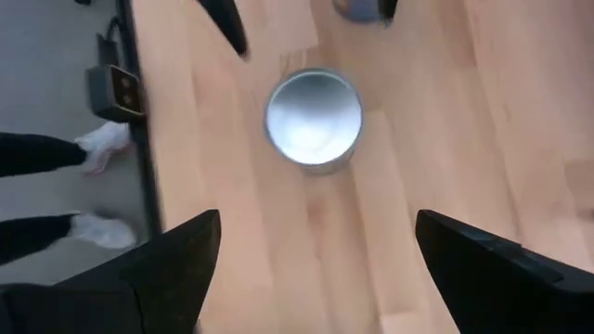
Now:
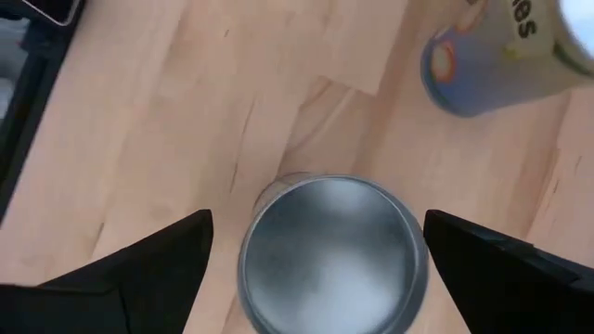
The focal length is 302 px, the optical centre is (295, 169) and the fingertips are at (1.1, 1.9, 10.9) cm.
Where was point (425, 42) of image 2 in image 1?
out of view
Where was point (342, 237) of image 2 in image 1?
[317, 98]
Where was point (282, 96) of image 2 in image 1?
[267, 78]
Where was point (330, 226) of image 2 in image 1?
[309, 98]
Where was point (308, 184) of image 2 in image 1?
[290, 83]
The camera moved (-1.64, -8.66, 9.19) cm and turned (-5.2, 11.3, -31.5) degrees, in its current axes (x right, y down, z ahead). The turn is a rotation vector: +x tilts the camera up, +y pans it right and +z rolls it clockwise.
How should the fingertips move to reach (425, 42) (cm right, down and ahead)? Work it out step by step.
In image 1: out of view, so can't triangulate
Depth ≈ 20.6 cm
Right of the camera ≈ 9.0 cm
Down from the camera ≈ -8.8 cm
Offset = (right, down, depth) - fingertips = (9.0, -8.8, 20.6) - (1.1, 1.9, 10.9) = (7.9, -10.7, 9.7) cm
Would closing now pinch that exact spot? no
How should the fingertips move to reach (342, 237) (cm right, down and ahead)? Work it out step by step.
In image 1: (317, 98)
Lens distortion: small
Corrected for the turn = (317, 98) rotated by (5.2, -11.3, 31.5) degrees = (302, 77)
Parallax in y = 77 - 237 = -160 px
Pixels from centre = 77 - 169 = -92 px
Depth = (focal length · move down - pixels from centre · move ahead) / parallax = (302 · (-8.66) - (-92) · 9.19) / (-160) = (-2615.32 - (-845.48)) / (-160) = -1769.84 / (-160) = 11.1 cm
Right of the camera = (x - centre x) · depth / focal length = (342 - 295) · 11.1 / 302 = 1.7 cm
Down from the camera = (y - centre y) · depth / focal length = (237 - 169) · 11.1 / 302 = 2.5 cm
Offset = (right, down, depth) - fingertips = (1.7, 2.5, 11.1) - (1.1, 1.9, 10.9) = (0.6, 0.6, 0.2) cm
Would closing now pinch that exact spot? yes
